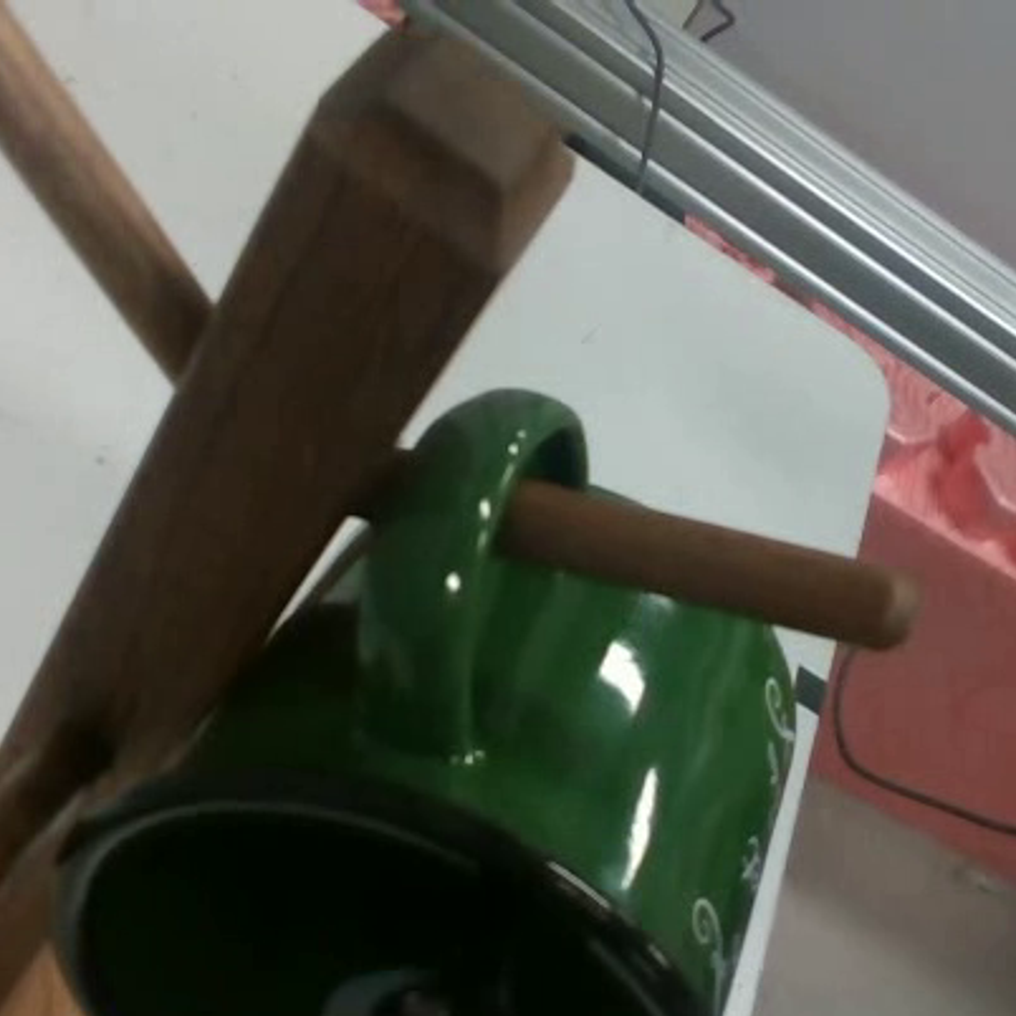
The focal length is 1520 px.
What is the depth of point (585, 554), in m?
0.175
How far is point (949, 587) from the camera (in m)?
1.132
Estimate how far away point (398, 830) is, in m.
0.172
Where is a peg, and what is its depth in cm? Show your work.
Position in the image: (701, 562)
Opposite edges: (509, 512), (912, 617)
Apparent size = √((912 − 509)² + (617 − 512)²) = 416 px
True size ≈ 4.8 cm
Depth = focal length × true size ÷ apparent size = 1520 × 4.8 ÷ 416 = 17.5 cm
